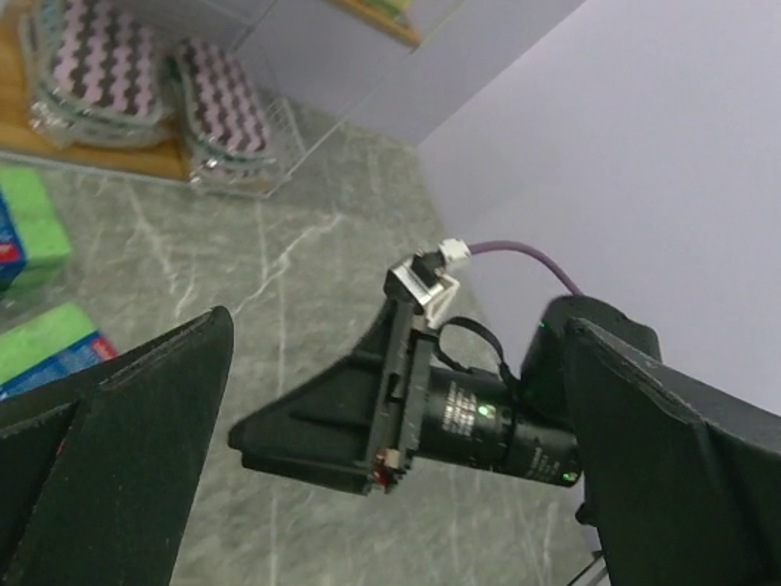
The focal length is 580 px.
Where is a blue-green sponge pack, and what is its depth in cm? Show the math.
Pixel: (11, 245)
Opposite edges: (11, 168), (11, 290)
Size in the image = 290 - 168 = 122 px
Actual size ≈ 8.0 cm
Distance from the camera = focal length × actual size / size in the image = 580 × 8.0 / 122 = 38.0 cm
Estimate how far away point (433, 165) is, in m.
1.015
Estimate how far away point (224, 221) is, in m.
0.587
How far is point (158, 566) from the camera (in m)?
0.110
